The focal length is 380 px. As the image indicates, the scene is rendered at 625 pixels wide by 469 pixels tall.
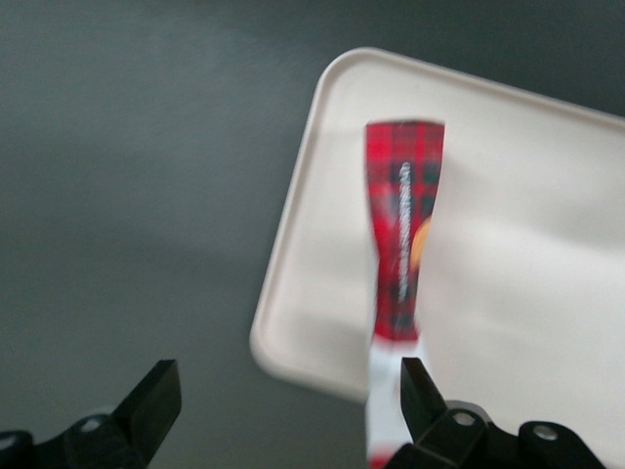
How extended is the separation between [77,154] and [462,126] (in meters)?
0.316

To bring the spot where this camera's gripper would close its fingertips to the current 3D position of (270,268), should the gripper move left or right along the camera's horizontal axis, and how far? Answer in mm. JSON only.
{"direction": "left", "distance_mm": 25}

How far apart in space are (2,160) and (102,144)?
9.3 cm

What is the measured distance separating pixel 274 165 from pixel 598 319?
0.951 ft

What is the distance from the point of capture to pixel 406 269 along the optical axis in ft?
0.671

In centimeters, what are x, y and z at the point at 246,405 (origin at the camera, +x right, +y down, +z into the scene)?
(-6.5, 15.6, 35.7)

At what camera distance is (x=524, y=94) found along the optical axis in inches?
10.65

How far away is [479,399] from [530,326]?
0.257 ft

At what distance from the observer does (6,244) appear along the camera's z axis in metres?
0.342

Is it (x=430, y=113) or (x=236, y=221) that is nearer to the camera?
(x=430, y=113)

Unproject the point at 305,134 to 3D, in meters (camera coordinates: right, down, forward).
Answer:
(-0.008, -0.081, 0.291)

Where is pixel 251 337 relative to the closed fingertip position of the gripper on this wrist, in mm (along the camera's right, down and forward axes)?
(-45, 36, 177)

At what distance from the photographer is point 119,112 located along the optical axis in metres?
0.310

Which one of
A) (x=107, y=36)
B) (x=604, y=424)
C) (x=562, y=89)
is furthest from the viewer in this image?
(x=604, y=424)

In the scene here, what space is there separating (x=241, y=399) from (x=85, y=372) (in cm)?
15.4

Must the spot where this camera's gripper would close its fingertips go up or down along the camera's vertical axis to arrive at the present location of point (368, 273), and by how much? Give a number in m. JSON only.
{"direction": "up", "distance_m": 0.024}

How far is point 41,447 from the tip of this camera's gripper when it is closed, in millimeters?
87

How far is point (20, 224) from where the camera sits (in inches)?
13.26

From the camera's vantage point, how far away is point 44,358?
0.363 meters

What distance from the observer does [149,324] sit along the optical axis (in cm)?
34.7

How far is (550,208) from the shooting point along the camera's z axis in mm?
292

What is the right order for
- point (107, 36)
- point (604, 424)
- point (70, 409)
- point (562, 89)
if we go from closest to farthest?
point (562, 89) → point (107, 36) → point (604, 424) → point (70, 409)

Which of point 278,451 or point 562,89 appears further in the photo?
point 278,451

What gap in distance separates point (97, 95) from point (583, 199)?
0.395 metres

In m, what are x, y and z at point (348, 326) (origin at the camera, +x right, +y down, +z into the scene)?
(0.029, 0.076, 0.329)

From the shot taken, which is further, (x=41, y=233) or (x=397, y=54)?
(x=41, y=233)

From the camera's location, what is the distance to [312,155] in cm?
30.3
